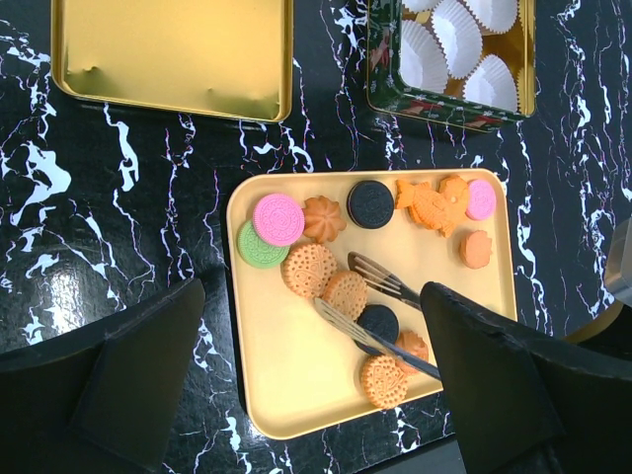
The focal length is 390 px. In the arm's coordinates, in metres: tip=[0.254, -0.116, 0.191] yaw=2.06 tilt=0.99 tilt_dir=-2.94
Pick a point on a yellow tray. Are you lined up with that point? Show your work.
Yellow tray: pixel (301, 365)
Spot straight below the gripper: (227, 276)
Offset right in the picture ≈ 0.066 m
Offset up in the picture ≈ -0.078 m
Picture right, in the arm's axes = (cos(yaw), sin(yaw)) = (cos(2.06), sin(2.06)) = (-0.470, 0.883)
Picture up, in the arm's axes = (-sin(yaw), cos(yaw)) = (-0.883, -0.470)
Move = offset right × picture right + offset up × picture up = 0.066 × (-0.470, 0.883) + (-0.078) × (-0.883, -0.470) = (0.038, 0.095) m
Target = tip + move = (0.254, -0.116) + (0.038, 0.095) = (0.292, -0.021) m
Length of the move = √(0.038² + 0.095²) = 0.102 m
Lined up (within 0.02 m)? 0.102 ≥ 0.02, so no
